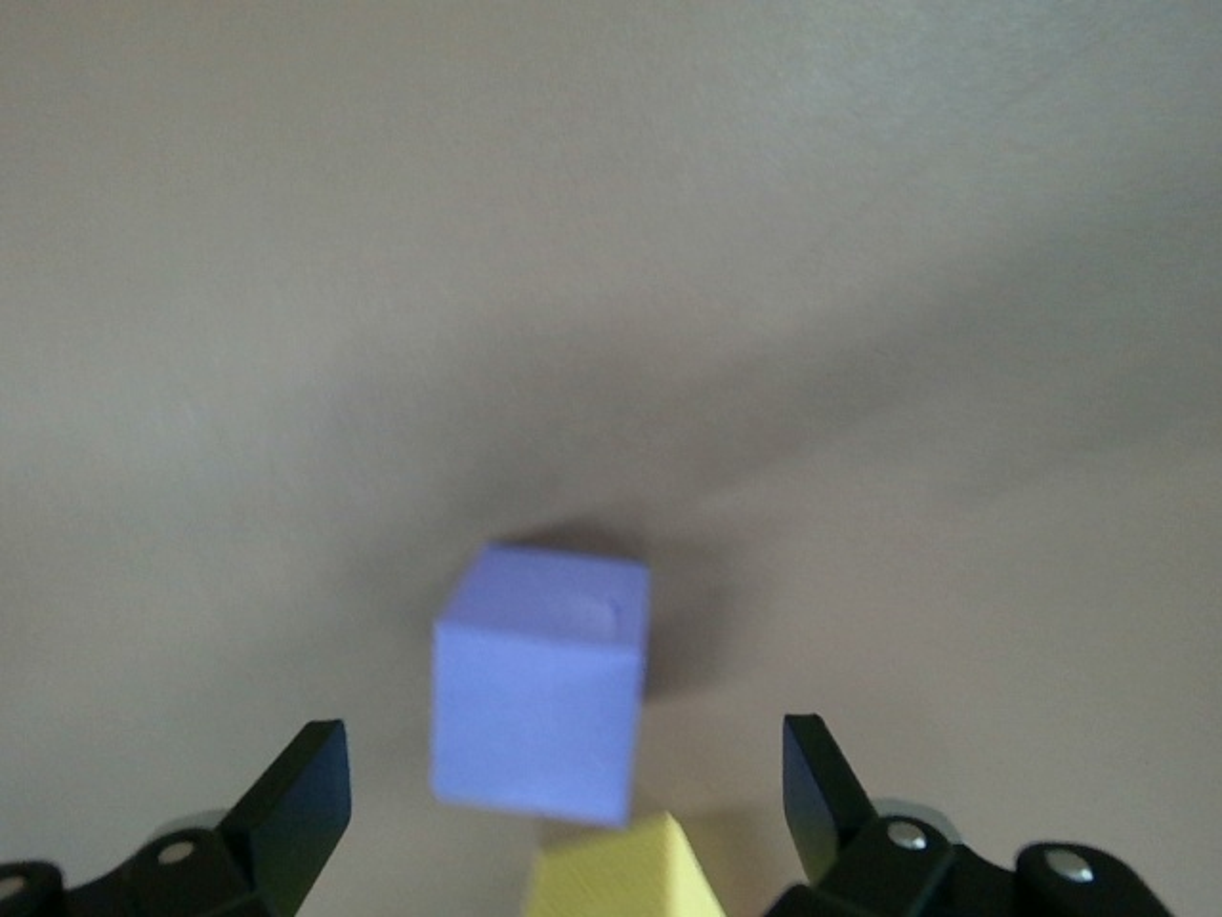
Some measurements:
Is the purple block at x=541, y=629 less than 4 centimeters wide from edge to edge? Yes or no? no
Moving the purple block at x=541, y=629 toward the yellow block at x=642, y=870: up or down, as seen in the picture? down
